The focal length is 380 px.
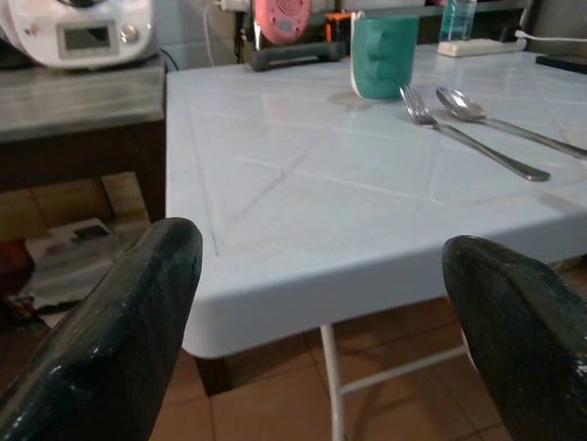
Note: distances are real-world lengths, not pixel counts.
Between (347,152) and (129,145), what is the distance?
1.109 ft

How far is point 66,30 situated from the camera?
768 mm

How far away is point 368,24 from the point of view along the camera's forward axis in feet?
1.365

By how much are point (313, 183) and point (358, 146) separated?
84 millimetres

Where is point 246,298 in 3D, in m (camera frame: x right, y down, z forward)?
(-0.026, 0.040, 0.192)

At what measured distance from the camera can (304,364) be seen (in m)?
0.944

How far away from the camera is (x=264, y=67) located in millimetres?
714

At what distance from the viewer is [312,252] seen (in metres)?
0.215

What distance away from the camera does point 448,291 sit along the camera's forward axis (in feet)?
0.330

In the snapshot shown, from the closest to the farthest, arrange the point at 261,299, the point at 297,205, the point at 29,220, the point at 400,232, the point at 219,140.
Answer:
the point at 261,299, the point at 400,232, the point at 297,205, the point at 219,140, the point at 29,220

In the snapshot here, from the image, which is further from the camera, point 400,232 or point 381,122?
point 381,122

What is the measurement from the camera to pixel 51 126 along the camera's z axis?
1.597 ft

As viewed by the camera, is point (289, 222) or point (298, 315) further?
point (289, 222)

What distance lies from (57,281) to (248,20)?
31.05 inches

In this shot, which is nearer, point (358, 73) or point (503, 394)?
point (503, 394)

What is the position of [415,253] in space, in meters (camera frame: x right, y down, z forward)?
(0.066, 0.018, 0.208)

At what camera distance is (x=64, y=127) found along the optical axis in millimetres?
490

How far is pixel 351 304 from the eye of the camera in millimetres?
202

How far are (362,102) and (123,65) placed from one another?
61.1 centimetres

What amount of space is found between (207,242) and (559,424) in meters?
0.198

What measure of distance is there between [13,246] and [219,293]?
3.568ft

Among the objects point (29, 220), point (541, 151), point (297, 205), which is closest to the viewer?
point (297, 205)

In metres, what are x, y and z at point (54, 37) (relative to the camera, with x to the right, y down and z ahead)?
(-0.498, -0.375, 0.762)
